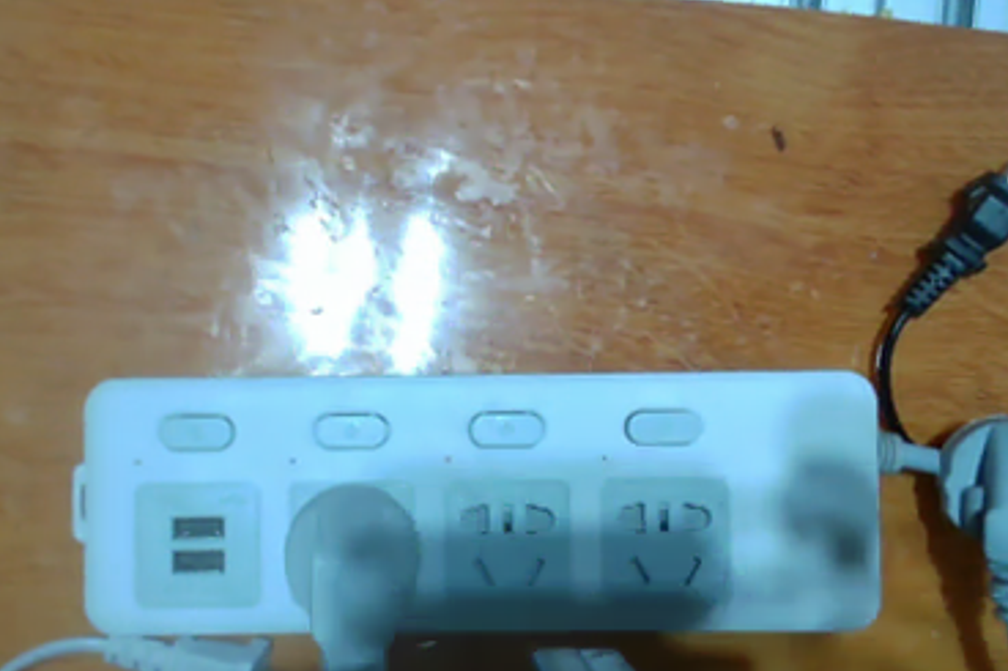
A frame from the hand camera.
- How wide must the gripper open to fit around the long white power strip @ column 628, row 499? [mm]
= 68
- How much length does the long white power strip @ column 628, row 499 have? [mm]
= 217
